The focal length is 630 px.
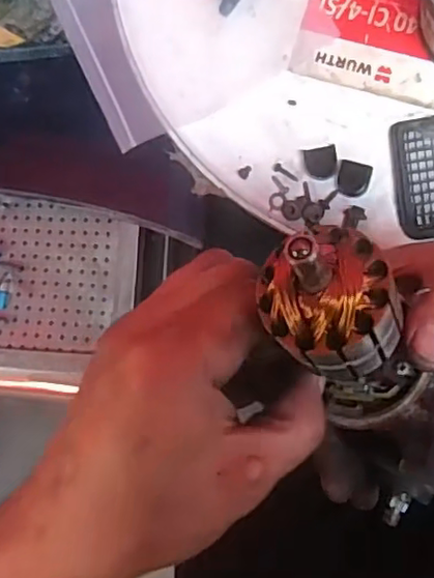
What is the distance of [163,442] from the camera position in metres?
0.207

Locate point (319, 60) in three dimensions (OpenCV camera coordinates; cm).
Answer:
(8.4, -18.7, 49.9)

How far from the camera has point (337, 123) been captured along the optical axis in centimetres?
49.3

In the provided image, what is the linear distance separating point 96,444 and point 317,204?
0.323 meters

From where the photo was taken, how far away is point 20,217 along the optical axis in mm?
829

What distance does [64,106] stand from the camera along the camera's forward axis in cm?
78.2

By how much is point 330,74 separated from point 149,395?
375 mm

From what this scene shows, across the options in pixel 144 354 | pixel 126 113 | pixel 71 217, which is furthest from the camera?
pixel 71 217

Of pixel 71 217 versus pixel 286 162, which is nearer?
pixel 286 162

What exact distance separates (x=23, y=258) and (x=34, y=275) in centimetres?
2.7

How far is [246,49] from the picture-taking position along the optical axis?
518 millimetres

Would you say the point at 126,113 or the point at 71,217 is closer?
the point at 126,113

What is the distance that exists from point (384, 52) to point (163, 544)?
40.9 cm

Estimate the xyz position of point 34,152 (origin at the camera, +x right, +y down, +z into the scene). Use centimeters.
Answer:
(-22.1, -17.0, 80.5)

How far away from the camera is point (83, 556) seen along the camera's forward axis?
0.216m

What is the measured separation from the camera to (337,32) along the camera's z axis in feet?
1.622

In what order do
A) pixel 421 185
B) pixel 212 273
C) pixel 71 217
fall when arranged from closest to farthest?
1. pixel 212 273
2. pixel 421 185
3. pixel 71 217

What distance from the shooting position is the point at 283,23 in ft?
1.661

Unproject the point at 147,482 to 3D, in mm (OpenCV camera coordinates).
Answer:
(-21, 61, 209)

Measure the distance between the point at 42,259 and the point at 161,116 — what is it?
35.9 centimetres

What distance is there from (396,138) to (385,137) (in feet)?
0.036

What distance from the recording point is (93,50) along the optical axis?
529 millimetres

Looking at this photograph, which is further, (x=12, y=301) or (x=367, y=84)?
(x=12, y=301)
